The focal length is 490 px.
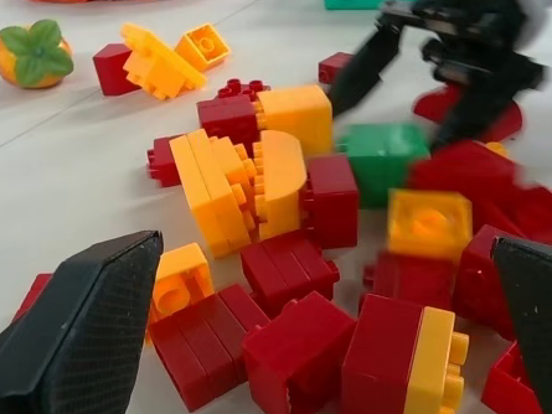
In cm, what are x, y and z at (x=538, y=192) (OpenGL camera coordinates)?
(11.5, 0.6, -21.0)

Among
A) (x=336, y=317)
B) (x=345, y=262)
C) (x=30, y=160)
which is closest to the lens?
(x=336, y=317)

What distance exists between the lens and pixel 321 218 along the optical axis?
21.3 centimetres

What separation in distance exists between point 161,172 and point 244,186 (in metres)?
0.066

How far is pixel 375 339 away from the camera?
145mm

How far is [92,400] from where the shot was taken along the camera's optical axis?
0.068 meters

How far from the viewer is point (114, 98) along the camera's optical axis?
0.382m

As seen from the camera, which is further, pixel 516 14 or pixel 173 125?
pixel 173 125

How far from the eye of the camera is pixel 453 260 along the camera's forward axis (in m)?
0.193

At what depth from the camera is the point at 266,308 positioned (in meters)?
0.187

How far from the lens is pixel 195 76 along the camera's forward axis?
1.245 feet

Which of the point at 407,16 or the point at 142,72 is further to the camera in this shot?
the point at 142,72

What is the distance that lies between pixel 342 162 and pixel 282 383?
0.114 meters

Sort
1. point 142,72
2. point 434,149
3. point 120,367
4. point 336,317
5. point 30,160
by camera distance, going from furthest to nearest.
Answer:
point 142,72, point 30,160, point 434,149, point 336,317, point 120,367

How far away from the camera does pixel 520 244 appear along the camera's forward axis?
0.091 m

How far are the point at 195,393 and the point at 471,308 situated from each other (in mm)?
107

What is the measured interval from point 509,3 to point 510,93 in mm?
43

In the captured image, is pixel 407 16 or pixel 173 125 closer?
pixel 407 16

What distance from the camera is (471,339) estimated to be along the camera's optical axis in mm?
180

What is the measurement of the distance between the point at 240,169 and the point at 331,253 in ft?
0.185

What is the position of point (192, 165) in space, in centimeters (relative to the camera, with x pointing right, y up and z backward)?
(-3.9, 1.9, -23.2)

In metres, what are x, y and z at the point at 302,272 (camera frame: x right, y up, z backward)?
(0.010, -0.025, -0.191)

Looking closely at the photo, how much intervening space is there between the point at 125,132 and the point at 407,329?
252 mm
